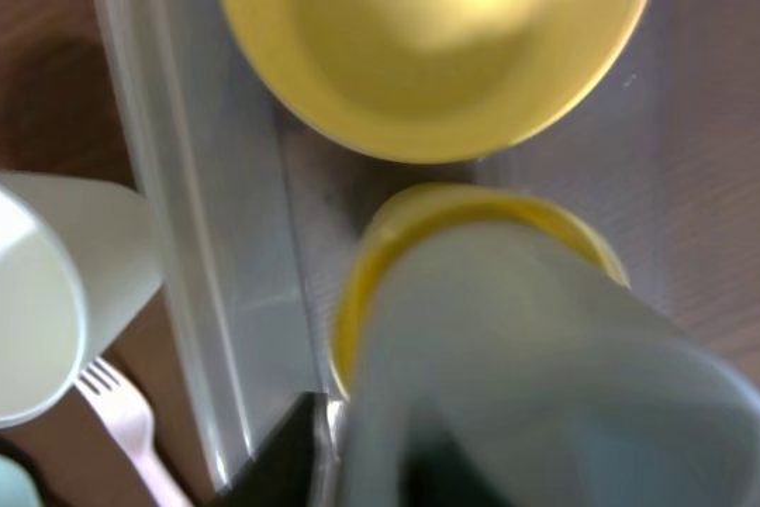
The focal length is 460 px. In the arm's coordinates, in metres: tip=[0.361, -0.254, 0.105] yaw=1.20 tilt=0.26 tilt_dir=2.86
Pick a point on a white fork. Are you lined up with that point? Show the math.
White fork: at (111, 393)
Spot straight below the gripper: (357, 280)
Gap right in the picture ≈ -0.118 m
Gap up in the picture ≈ -0.059 m
Picture right, in the arm's axes = (cos(yaw), sin(yaw)) = (cos(1.20), sin(1.20)) = (0.362, 0.932)
Picture up, in the arm's axes = (-sin(yaw), cos(yaw)) = (-0.932, 0.362)
Move = gap right × picture right + gap up × picture up = -0.118 × (0.362, 0.932) + (-0.059) × (-0.932, 0.362) = (0.012, -0.131) m
Goal = tip + move = (0.361, -0.254) + (0.012, -0.131) = (0.373, -0.385) m
Length of the move = √(0.012² + (-0.131)²) = 0.132 m
Lined up (within 0.02 m)? 0.132 ≥ 0.02, so no
